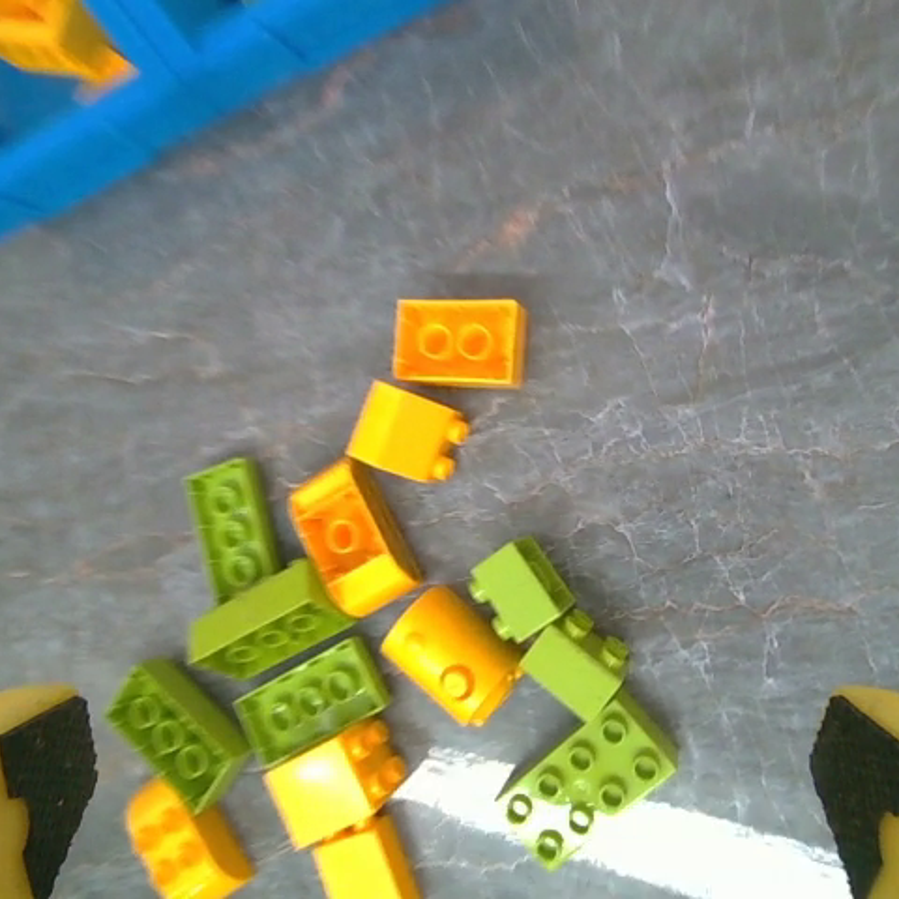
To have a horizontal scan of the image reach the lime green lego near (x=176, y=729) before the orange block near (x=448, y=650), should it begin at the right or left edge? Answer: left
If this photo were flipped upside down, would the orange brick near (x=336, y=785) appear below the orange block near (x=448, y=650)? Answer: no
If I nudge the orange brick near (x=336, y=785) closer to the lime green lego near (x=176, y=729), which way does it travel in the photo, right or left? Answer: left
